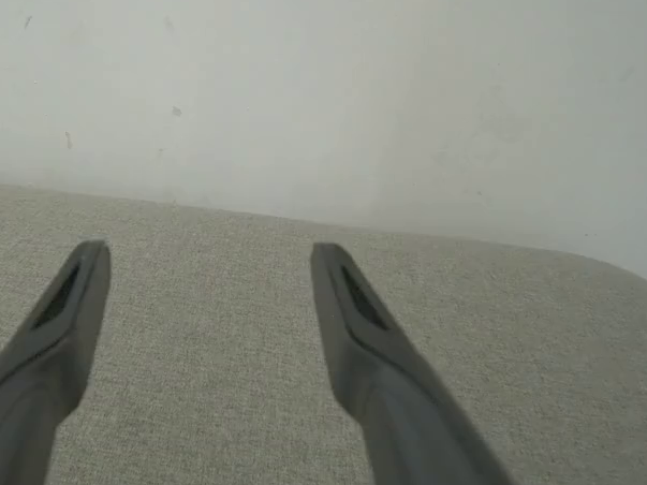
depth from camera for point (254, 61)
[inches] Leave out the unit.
19.2
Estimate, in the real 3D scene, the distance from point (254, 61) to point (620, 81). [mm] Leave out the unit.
322
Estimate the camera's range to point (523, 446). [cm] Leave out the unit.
29.9
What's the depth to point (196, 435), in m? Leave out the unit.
0.258
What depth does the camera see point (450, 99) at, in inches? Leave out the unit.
20.2
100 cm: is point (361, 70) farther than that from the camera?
nope
